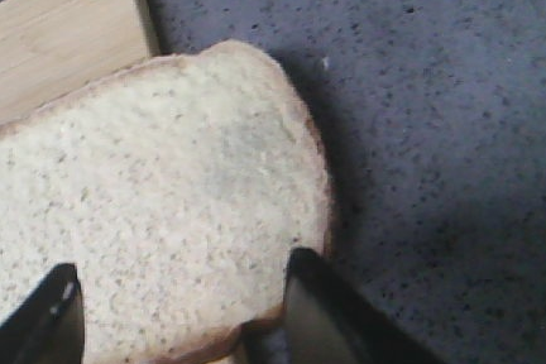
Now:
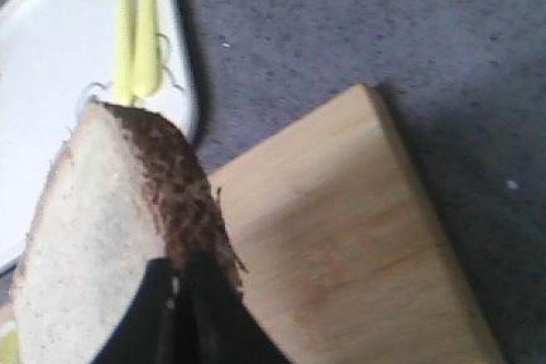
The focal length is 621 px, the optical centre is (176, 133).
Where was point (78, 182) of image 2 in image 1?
out of view
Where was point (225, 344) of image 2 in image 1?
on the gripper
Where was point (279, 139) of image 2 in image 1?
[5, 1]
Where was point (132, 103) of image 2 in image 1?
out of view
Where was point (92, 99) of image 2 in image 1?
out of view
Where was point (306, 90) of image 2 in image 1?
out of view
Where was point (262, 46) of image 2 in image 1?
out of view
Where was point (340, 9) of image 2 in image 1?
out of view
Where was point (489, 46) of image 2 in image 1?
out of view
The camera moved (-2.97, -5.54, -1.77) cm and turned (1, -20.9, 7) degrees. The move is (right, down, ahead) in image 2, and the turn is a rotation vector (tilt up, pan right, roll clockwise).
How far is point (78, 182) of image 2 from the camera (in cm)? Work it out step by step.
Match in image 1: out of view, so can't triangulate
Depth by eye ~ 17.3 cm
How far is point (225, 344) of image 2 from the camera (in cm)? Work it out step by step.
Match in image 1: it moves with the camera, so can't triangulate
Depth by eye ~ 8.2 cm
